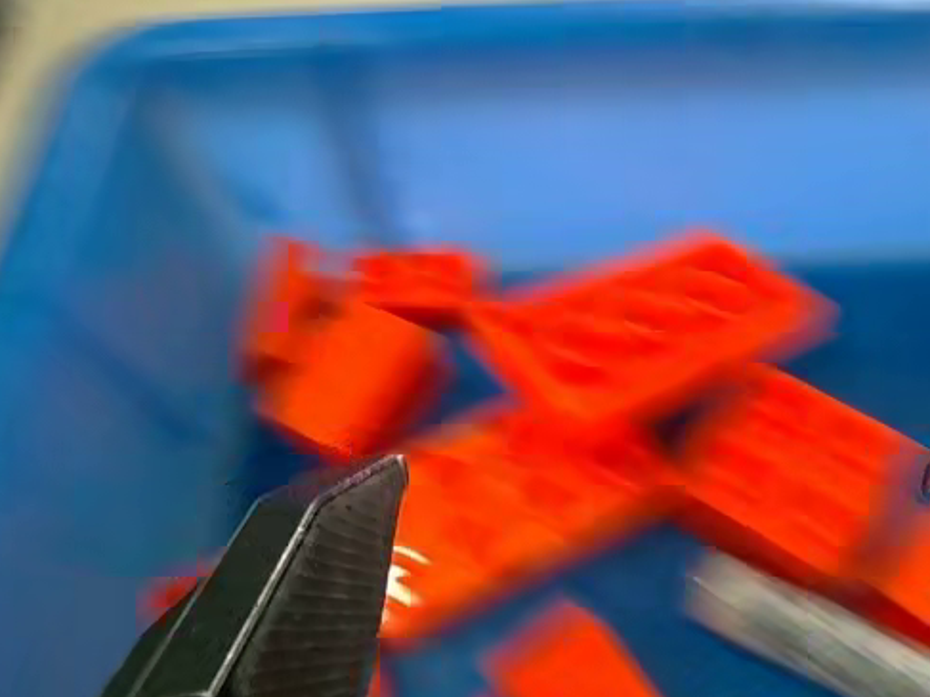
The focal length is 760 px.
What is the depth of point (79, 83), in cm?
14.6
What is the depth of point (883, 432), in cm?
15.0
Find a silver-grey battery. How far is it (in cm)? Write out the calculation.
Position in the image: (782, 623)
Endpoints: (834, 689), (868, 621)
Apparent size = √((868 − 834)² + (689 − 621)²) = 76 px
True size ≈ 1.4 cm
Distance from the camera = focal length × true size / apparent size = 760 × 1.4 / 76 = 14.0 cm
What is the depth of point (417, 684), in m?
0.141
